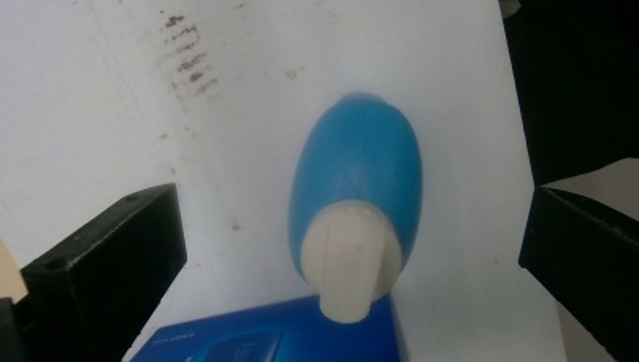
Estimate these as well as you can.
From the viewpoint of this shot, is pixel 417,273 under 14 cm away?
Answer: nope
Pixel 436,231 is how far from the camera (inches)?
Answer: approx. 11.7 in
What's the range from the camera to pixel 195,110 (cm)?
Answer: approx. 29.2 cm
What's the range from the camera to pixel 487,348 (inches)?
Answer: approx. 12.7 in
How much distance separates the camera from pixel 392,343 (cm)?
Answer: approx. 24.8 cm
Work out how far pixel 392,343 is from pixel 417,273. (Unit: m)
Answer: approx. 0.079 m
